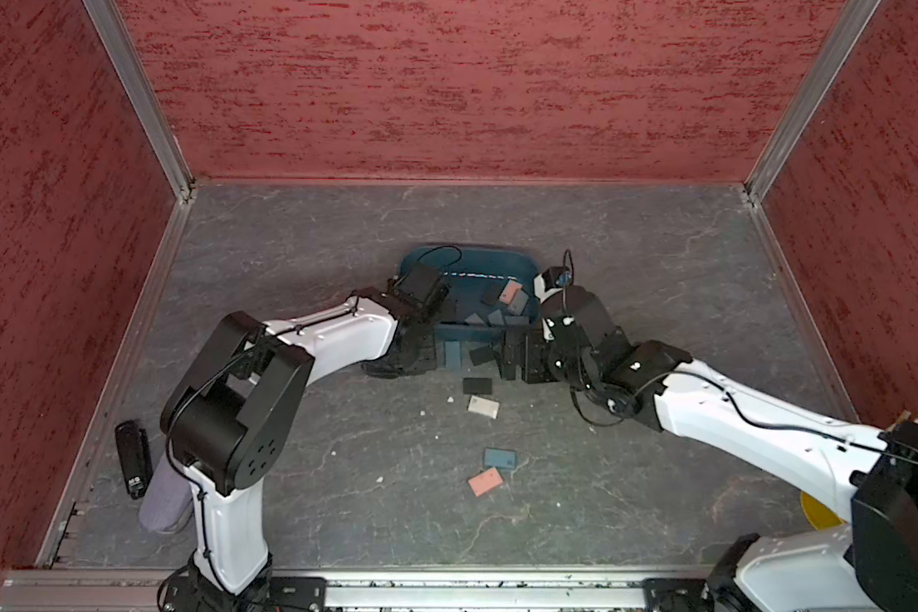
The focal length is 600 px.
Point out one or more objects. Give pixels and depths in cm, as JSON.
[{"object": "pink eraser", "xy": [490, 480], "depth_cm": 85.4}, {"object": "cream white eraser", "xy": [481, 404], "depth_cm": 93.0}]
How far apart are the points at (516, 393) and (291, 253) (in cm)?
48.7
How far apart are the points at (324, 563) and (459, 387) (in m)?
0.309
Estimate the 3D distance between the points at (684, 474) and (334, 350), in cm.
59.0
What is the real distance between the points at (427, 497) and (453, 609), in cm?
13.9
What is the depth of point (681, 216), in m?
1.188
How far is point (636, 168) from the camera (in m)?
1.232
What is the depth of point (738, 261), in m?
1.124
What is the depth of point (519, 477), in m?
0.866
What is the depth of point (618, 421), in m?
0.611
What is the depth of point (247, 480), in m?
0.506
